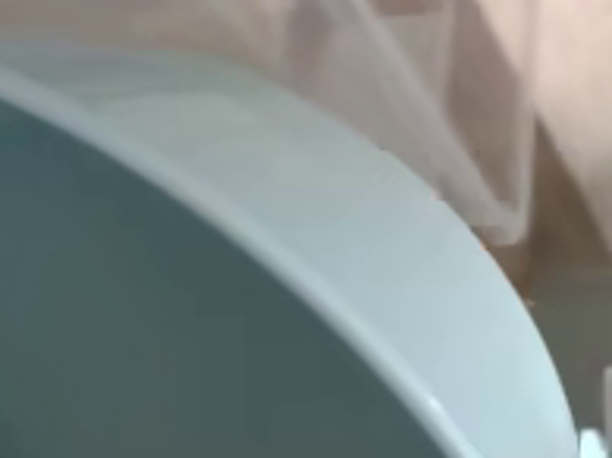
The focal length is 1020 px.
The bowl located at [142, 371] is at a depth of 138 mm.
Given the surface at [149, 396] and the surface at [139, 108], the farther one from the lens is the surface at [149, 396].
Seen from the camera, the surface at [221, 45] lies at a depth of 271 mm.
The surface at [321, 393] appears at a camera distance of 124 mm.
